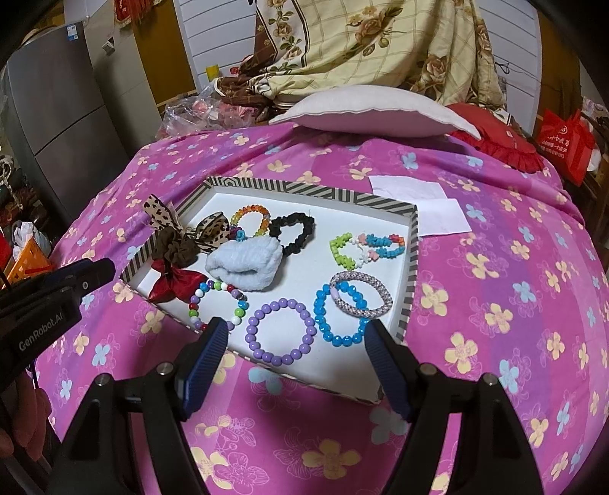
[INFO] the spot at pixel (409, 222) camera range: 0.271 m
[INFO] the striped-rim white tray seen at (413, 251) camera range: 0.217 m
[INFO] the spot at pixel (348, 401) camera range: 0.167 m
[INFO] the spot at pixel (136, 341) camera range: 0.227 m
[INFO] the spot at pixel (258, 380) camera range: 0.190 m
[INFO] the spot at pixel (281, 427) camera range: 0.160 m
